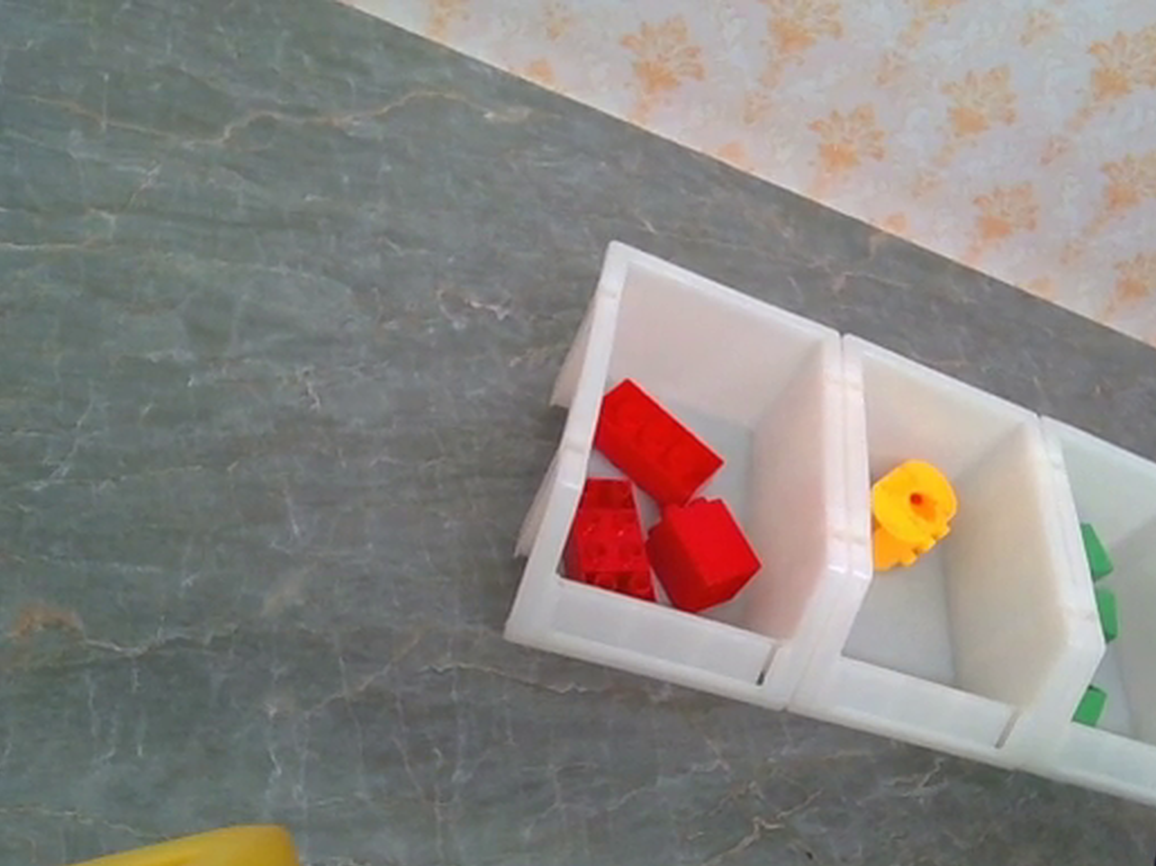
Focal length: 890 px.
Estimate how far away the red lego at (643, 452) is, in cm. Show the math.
Physical size ≈ 3.5 cm
Opposite edges: (626, 472), (674, 418)
Size in the image = sqrt((674 - 626)^2 + (472 - 418)^2) = 72 px
Depth = focal length * physical size / size in the image = 890 * 3.5 / 72 = 43.3 cm
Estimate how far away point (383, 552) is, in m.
0.361
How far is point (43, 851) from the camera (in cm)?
26.5
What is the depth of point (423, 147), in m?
0.498
